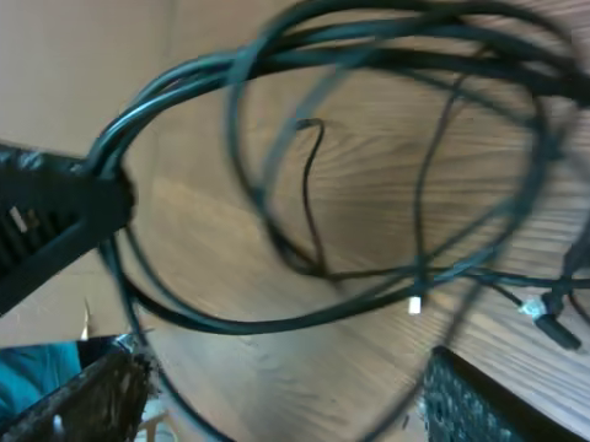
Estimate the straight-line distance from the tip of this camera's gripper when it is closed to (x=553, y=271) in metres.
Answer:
0.24

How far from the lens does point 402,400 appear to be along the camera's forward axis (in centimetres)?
35.3

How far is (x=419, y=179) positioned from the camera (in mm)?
348

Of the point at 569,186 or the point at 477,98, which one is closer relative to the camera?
the point at 569,186

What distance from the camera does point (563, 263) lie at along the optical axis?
0.26 metres

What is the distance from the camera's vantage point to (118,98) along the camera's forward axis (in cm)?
80.8

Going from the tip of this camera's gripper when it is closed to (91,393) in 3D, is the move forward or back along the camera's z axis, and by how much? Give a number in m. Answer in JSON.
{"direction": "back", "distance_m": 0.026}

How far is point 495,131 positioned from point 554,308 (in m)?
0.13

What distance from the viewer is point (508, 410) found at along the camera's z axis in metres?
0.07

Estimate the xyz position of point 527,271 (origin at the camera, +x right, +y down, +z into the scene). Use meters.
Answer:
(0.162, 0.036, 0.278)

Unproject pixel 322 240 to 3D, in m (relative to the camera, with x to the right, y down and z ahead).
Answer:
(0.030, 0.021, 0.442)

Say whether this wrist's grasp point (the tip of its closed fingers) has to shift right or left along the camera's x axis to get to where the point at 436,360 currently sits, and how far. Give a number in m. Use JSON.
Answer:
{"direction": "right", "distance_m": 0.033}

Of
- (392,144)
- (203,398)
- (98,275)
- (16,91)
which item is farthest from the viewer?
(98,275)

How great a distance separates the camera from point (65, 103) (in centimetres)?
75.3

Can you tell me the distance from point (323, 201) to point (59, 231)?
33.6 cm

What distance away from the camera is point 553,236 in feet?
0.87

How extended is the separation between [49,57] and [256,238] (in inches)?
21.38

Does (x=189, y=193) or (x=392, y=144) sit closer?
(x=392, y=144)

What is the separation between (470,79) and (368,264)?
18.5 cm

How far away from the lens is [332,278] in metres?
0.43

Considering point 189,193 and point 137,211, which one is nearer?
point 189,193

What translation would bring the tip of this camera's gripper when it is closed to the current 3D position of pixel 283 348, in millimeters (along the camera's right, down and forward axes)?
(-14, 121, 393)

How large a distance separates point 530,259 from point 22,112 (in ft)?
2.70

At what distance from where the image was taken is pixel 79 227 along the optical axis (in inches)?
4.86

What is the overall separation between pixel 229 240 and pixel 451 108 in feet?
1.24

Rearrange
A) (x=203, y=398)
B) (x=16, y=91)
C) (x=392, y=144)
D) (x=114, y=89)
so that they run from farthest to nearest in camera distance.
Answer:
(x=114, y=89)
(x=16, y=91)
(x=203, y=398)
(x=392, y=144)

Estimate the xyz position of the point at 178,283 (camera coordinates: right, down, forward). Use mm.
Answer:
(-216, 115, 739)
